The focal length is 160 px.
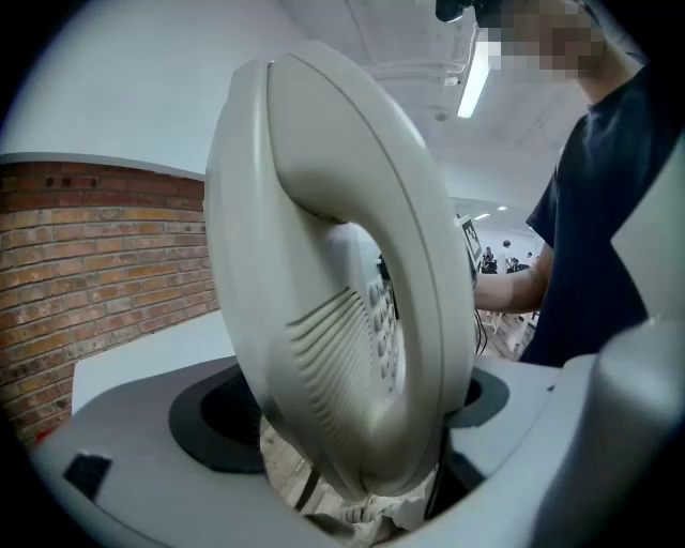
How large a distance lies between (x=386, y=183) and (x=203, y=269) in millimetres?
963

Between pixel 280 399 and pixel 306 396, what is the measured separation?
0.45 inches

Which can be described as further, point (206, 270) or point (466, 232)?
point (206, 270)

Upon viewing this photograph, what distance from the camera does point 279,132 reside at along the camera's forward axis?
0.046m

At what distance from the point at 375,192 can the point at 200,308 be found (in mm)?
997

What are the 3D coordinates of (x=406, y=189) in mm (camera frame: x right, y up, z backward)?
(18, 24, -42)

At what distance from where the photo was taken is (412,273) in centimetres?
4.6

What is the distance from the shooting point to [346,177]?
0.150ft

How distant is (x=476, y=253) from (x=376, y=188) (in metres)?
0.214

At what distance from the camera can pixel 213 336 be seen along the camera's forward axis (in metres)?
0.549

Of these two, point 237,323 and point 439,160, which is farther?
point 439,160

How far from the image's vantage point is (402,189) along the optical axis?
0.139 ft

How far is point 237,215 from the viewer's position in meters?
0.045

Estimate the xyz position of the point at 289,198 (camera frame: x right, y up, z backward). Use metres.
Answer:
(-0.020, 0.028, -0.056)

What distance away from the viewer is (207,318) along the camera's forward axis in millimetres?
667

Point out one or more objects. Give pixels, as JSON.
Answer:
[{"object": "cord", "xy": [365, 513]}, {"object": "handset", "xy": [331, 246]}]

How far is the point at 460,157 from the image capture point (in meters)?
2.116
